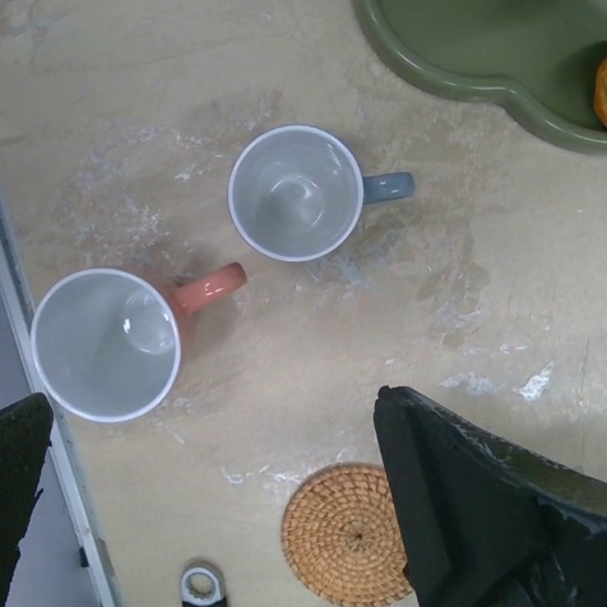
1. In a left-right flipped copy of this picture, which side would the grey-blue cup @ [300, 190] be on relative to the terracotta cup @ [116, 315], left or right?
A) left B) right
A)
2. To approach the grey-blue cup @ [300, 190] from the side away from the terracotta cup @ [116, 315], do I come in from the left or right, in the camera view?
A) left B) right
B)
